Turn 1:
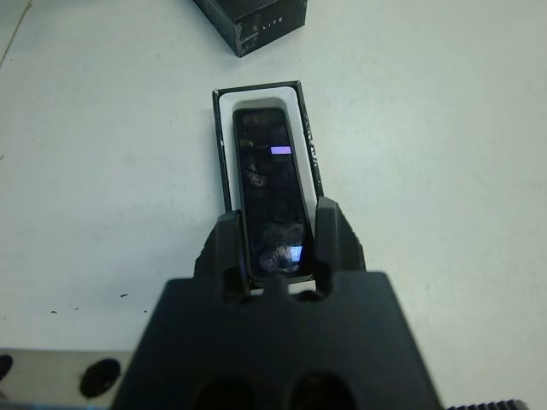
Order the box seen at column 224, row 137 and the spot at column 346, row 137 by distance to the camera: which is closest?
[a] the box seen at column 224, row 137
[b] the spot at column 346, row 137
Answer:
[a] the box seen at column 224, row 137
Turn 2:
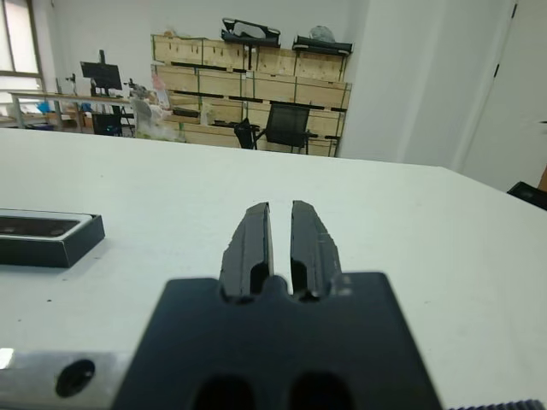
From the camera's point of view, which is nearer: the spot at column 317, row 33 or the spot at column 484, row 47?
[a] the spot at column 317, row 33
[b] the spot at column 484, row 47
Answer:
[b] the spot at column 484, row 47
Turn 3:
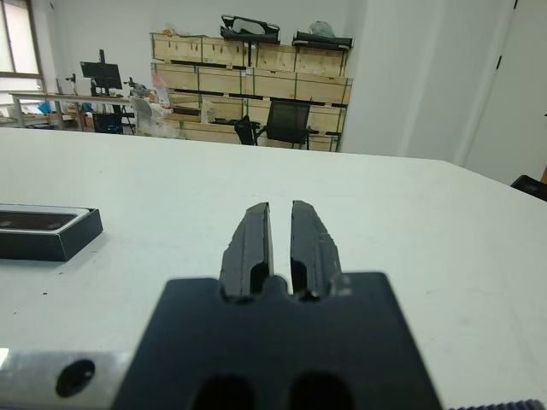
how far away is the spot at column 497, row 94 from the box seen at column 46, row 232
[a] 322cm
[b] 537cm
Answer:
[a] 322cm
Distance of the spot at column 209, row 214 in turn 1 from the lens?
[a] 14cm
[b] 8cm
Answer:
[a] 14cm
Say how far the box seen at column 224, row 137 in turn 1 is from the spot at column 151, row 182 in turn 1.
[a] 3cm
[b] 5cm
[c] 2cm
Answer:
[b] 5cm
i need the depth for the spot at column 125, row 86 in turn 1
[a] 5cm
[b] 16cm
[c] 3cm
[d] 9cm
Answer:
[b] 16cm
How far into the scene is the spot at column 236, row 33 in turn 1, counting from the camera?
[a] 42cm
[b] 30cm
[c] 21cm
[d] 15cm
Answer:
[d] 15cm
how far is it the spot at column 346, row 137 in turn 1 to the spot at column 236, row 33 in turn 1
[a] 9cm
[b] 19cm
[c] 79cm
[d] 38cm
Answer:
[a] 9cm
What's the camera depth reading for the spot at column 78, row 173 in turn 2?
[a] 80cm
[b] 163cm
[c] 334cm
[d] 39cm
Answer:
[d] 39cm
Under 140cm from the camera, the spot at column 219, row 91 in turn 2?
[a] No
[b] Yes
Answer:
[a] No
